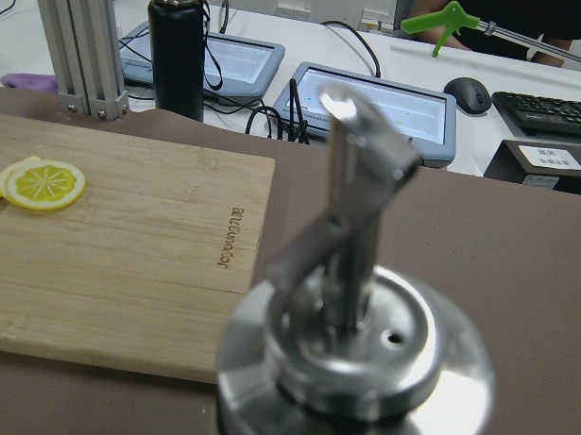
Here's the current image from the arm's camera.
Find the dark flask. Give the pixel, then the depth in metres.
(179,53), 0.578 metres

